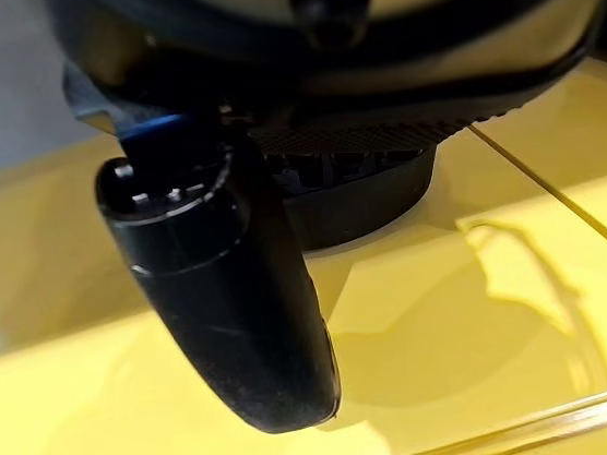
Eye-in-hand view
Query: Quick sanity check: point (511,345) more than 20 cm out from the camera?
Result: no
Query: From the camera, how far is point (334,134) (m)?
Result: 0.066 m
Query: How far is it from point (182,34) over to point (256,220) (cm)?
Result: 3.0 cm
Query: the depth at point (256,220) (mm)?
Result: 61 mm
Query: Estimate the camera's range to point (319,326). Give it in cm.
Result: 7.6 cm
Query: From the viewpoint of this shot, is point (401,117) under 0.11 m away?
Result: yes
